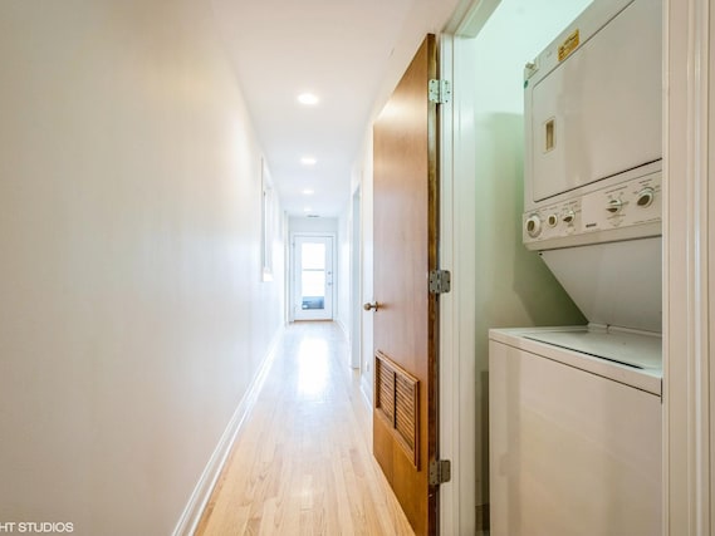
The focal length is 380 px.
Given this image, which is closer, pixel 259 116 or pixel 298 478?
pixel 298 478

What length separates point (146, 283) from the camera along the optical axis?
1243 millimetres

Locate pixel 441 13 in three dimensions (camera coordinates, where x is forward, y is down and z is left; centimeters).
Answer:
(153, -102, -34)

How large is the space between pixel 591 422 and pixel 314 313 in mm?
8721

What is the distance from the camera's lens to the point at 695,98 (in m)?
0.55

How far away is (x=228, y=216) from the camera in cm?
251

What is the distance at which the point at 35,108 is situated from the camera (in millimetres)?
745

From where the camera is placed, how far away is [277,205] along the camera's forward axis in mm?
6182

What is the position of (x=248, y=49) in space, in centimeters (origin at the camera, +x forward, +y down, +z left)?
(236, -132, 65)

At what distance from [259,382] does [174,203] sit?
2.72 m

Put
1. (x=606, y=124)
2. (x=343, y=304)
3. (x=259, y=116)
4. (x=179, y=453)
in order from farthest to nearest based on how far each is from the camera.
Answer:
(x=343, y=304) → (x=259, y=116) → (x=179, y=453) → (x=606, y=124)

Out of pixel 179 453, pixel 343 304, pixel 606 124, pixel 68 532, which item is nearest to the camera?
pixel 68 532

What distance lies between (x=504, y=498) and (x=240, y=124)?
2.79 m

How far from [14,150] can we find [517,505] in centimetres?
157

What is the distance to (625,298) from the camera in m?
1.17

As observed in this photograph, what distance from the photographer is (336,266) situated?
945cm

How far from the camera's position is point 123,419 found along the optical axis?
1.08 m

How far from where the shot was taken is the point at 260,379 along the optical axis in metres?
3.94

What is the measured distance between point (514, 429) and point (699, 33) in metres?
1.13

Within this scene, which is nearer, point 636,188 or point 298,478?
point 636,188

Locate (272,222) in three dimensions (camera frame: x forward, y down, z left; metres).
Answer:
(5.42, -0.63, 1.18)

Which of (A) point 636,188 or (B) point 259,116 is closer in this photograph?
(A) point 636,188

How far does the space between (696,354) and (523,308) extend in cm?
119
